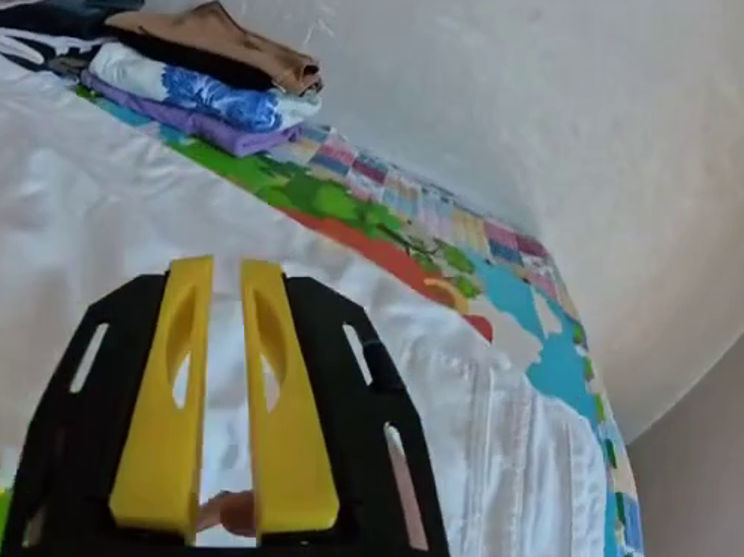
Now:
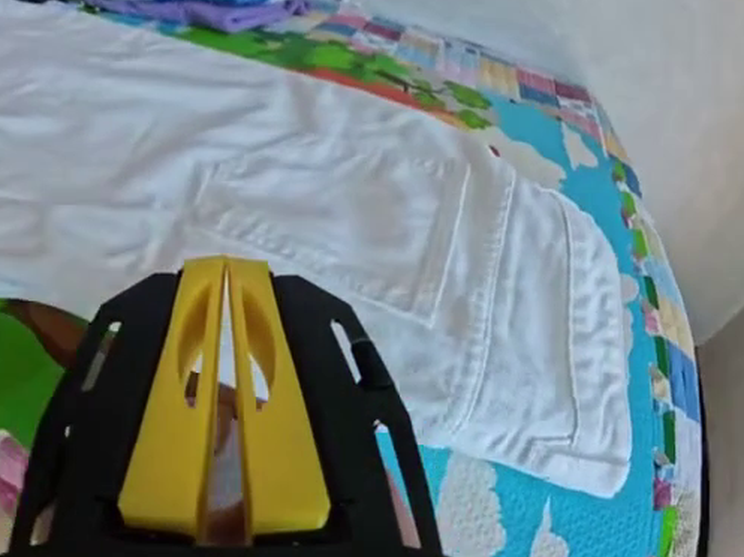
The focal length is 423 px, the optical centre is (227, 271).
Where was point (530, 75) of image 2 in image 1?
[495, 228]
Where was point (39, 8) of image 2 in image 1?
[32, 76]
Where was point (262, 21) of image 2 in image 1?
[264, 146]
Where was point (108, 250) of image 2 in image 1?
hidden
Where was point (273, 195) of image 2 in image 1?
hidden
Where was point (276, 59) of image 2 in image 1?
[283, 197]
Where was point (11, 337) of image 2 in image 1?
out of view
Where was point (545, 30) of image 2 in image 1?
[512, 185]
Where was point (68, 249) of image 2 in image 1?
hidden
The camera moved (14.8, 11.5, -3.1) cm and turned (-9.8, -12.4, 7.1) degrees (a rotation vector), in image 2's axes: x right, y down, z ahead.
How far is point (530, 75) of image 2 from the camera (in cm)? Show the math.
Match in image 1: (495, 228)
Lens distortion: too large to triangulate
Depth by eye ≈ 84.8 cm
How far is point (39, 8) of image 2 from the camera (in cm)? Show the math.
Match in image 1: (32, 76)
Lens distortion: too large to triangulate
Depth by eye ≈ 85.2 cm
